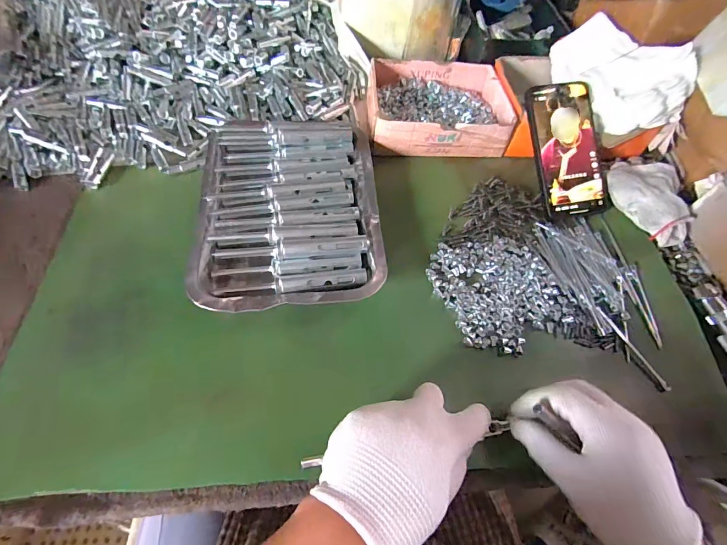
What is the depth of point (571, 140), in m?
0.421
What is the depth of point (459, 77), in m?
0.460
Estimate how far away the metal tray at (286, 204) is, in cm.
38.9
